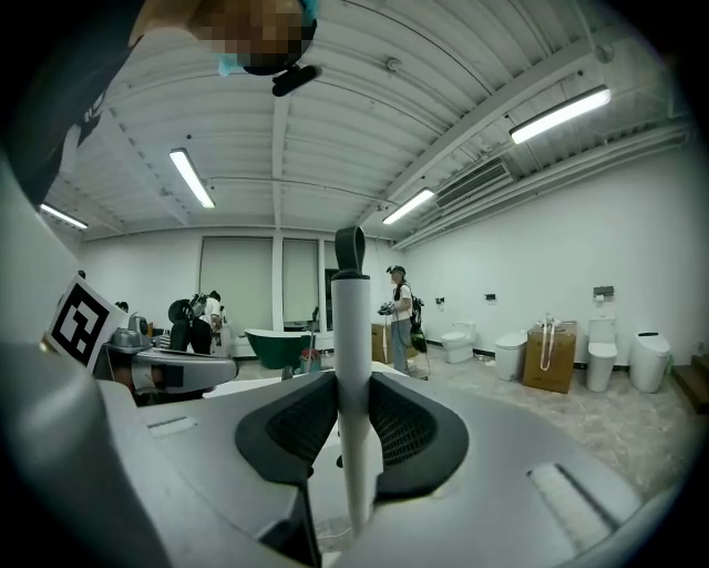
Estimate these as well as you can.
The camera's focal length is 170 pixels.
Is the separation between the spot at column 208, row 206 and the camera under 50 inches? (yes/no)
No
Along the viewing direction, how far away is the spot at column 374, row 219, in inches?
From the viewpoint of this photo, the spot at column 374, row 219 is 129.0 inches away.
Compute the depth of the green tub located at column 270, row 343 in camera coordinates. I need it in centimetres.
The camera is separated from the green tub located at column 270, row 343 by 232.1 centimetres.
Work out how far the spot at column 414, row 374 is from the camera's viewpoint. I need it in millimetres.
Looking through the camera, the spot at column 414, row 374 is about 2079 millimetres away.
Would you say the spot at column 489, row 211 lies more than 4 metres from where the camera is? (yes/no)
No
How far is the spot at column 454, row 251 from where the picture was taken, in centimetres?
From the lens, the spot at column 454, row 251 is about 291.0 centimetres away.
